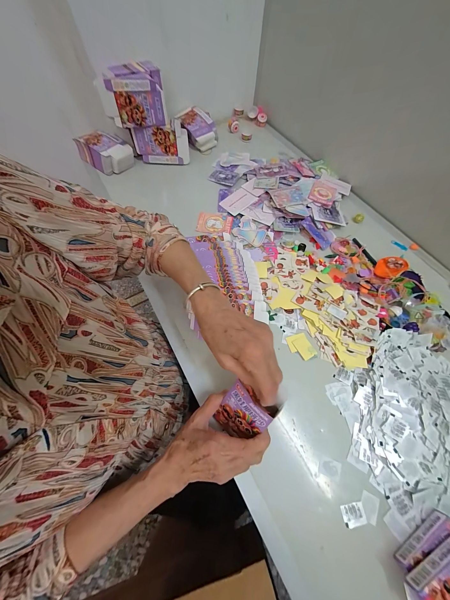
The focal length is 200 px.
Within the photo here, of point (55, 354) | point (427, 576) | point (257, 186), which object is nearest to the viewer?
point (55, 354)

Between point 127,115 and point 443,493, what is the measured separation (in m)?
0.936

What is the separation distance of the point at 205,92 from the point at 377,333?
40.79 inches

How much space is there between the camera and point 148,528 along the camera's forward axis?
726 millimetres

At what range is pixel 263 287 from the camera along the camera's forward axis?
43.3cm

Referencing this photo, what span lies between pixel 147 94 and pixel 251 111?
42.0 centimetres

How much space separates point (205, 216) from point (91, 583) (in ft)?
4.004

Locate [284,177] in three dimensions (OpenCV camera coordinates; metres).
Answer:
(0.167, -0.345, 0.565)

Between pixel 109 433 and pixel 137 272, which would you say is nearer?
pixel 109 433

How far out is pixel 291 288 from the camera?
431 millimetres

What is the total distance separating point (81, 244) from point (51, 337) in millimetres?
98

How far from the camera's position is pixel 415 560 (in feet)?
0.829

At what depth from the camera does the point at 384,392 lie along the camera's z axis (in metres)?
0.333

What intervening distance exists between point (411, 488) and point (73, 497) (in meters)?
0.442

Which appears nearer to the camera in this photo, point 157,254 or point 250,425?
point 250,425

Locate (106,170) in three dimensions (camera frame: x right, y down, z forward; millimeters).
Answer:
(-331, -363, 563)

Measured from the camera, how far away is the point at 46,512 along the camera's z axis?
0.195 meters

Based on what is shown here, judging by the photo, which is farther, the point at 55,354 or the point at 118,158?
the point at 118,158

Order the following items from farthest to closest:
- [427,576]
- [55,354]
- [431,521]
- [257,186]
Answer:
[257,186] → [431,521] → [427,576] → [55,354]

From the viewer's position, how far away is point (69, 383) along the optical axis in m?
0.202

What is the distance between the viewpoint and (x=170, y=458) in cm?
25.9

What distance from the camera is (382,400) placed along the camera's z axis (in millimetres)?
331

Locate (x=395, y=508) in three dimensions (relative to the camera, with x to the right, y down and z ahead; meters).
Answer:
(0.243, 0.297, 0.287)
